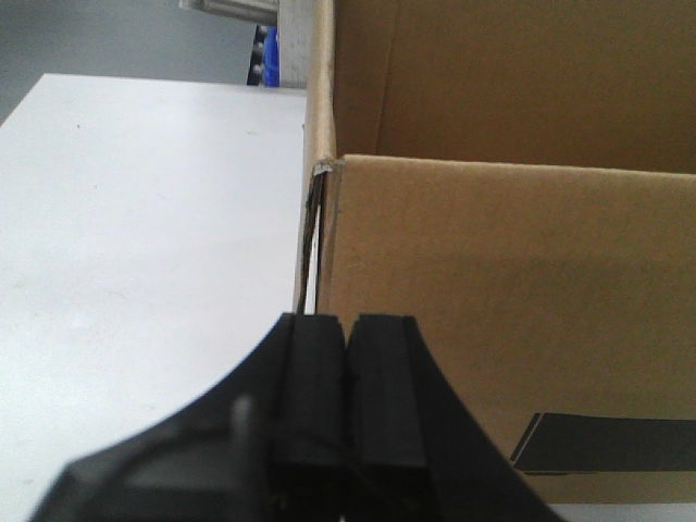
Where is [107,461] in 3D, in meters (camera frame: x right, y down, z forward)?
(-0.027, 0.027, 0.065)

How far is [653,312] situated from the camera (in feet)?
0.595

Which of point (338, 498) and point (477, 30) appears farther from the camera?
point (477, 30)

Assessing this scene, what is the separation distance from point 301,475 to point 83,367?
0.384 m

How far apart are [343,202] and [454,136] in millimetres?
324

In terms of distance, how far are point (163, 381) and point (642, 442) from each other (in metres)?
0.309

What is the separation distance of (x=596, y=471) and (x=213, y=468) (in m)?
0.266

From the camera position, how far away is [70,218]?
52.4 cm

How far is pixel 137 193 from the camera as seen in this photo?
1.837ft

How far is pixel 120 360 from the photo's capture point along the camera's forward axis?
411 mm

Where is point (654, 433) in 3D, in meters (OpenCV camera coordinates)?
(0.142, 0.088, 0.242)

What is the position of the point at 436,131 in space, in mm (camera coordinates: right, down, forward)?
(85, -88, 449)

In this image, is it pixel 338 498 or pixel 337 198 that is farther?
pixel 337 198

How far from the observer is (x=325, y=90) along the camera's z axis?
0.629 ft

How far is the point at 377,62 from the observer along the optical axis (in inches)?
16.05

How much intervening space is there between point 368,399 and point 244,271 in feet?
1.366

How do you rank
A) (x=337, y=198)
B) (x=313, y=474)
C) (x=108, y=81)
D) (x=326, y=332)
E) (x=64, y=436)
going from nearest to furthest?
(x=313, y=474) → (x=326, y=332) → (x=337, y=198) → (x=64, y=436) → (x=108, y=81)

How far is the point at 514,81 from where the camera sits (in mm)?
419

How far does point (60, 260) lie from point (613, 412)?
0.444 metres

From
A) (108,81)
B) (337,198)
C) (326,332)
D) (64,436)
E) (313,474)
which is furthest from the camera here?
(108,81)

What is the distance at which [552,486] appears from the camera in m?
0.280

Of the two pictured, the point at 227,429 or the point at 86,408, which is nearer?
the point at 227,429

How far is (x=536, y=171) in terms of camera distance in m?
0.149
